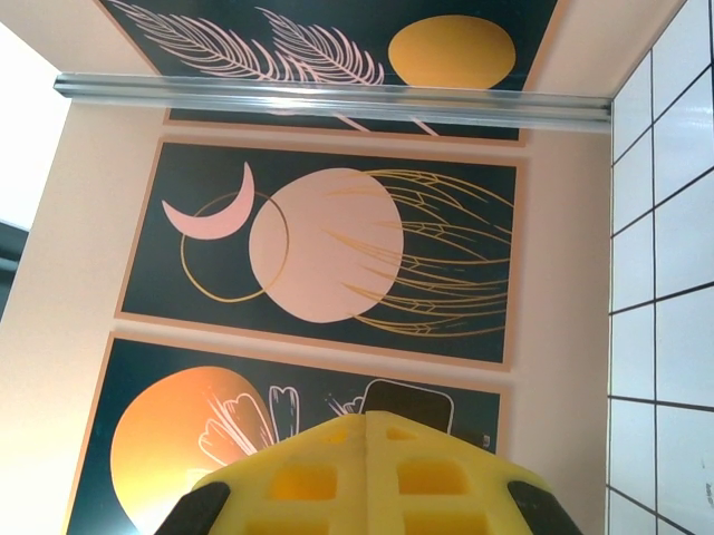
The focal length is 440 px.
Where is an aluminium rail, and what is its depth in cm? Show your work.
Position in the image: (335, 88)
Endpoints: (331, 117), (333, 85)
Span in pixels = √((333 − 331)² + (117 − 85)²) = 32 px
True span ≈ 5.1 cm
Depth = focal length × true span ÷ span in pixels = 440 × 5.1 ÷ 32 = 70.1 cm
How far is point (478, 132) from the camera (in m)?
0.71
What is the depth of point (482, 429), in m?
0.61
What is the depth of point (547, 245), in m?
0.66
